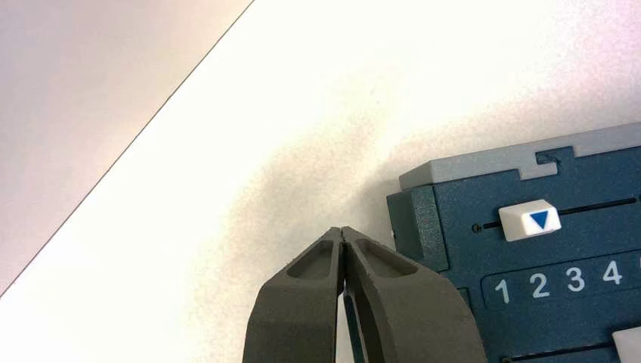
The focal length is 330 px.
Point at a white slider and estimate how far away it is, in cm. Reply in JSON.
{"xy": [530, 220], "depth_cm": 13.4}
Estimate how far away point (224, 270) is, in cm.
24.2
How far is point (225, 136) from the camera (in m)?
0.251
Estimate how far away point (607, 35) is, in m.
0.241
